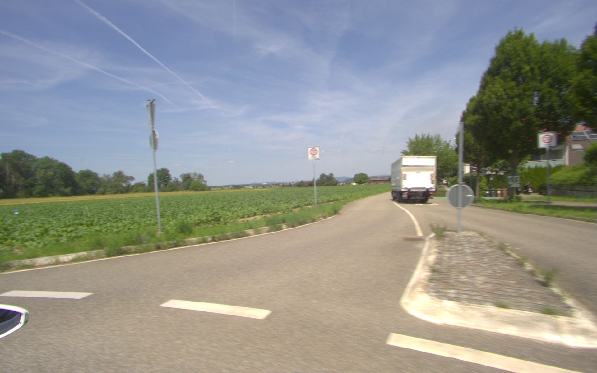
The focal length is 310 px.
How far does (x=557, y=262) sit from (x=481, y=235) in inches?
77.1

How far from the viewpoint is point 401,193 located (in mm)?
25971

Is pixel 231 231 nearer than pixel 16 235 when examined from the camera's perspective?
Yes

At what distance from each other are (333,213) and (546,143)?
1007cm

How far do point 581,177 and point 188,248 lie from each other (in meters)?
25.8

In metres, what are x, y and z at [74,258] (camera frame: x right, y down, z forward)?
(-4.95, 1.40, 6.74)

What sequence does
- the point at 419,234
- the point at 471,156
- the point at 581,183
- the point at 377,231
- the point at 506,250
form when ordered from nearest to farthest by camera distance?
the point at 506,250 → the point at 419,234 → the point at 377,231 → the point at 581,183 → the point at 471,156

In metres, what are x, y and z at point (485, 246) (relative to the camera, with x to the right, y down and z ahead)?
(3.77, 1.06, 6.18)

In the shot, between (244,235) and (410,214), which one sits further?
(410,214)

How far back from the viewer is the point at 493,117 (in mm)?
17467

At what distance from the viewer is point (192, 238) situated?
8.49m

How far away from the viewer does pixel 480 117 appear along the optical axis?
18.4 m

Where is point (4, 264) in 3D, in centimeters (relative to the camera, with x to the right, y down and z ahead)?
(-598, 142, 620)

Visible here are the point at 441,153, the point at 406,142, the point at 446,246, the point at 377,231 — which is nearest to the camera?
the point at 446,246

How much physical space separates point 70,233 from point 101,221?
5149 mm

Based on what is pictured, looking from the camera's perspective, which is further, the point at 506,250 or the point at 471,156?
the point at 471,156

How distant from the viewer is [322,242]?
7910 millimetres

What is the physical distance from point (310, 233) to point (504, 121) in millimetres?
14329

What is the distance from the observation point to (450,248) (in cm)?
608

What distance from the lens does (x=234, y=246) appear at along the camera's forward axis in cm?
786

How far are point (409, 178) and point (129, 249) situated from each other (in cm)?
2077

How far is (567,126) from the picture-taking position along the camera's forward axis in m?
16.4

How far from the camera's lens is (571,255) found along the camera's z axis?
610 cm
